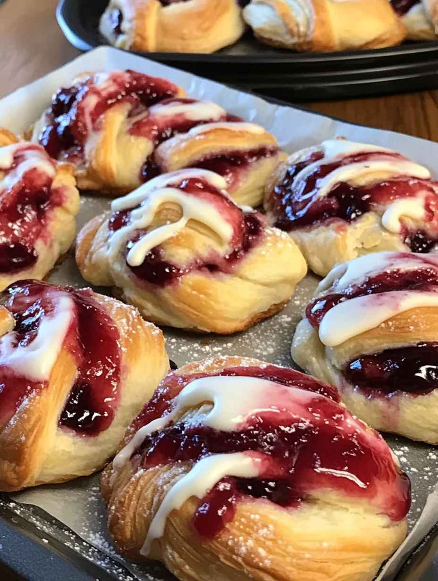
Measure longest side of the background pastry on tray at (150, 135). approximately 11.5 cm
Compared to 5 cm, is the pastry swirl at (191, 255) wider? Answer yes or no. yes
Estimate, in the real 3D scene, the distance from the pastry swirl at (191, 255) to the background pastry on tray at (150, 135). approximately 9.6 cm
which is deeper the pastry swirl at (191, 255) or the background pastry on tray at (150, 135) the background pastry on tray
